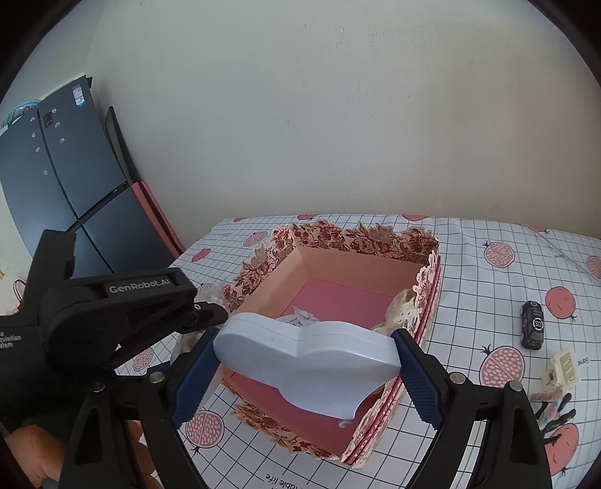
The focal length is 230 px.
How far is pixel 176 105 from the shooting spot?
0.67 meters

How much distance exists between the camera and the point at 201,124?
680 mm

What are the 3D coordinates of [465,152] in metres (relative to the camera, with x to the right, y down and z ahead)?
(0.337, -0.236, 0.355)

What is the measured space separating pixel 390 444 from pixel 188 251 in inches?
32.13

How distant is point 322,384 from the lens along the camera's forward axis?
3.94 inches

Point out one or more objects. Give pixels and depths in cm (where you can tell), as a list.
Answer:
- small black toy car (532, 330)
- dark fridge (56, 181)
- pomegranate-print tablecloth (488, 286): 26.5 cm
- pale blue heart-shaped box (301, 357): 9.2 cm

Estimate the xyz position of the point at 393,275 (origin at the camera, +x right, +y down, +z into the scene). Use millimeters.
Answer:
(119, 14, 294)

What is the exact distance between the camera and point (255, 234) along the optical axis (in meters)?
0.66

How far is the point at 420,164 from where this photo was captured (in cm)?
43.4

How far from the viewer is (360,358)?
0.09 meters

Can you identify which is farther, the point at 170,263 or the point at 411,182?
the point at 170,263

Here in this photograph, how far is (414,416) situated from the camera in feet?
0.61

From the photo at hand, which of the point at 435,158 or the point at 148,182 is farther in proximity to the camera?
the point at 148,182

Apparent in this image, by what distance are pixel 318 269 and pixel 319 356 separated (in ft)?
0.98

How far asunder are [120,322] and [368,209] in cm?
59.8

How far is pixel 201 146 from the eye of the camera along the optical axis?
0.76 metres

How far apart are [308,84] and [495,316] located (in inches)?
23.57

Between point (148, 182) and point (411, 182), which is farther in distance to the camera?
point (148, 182)
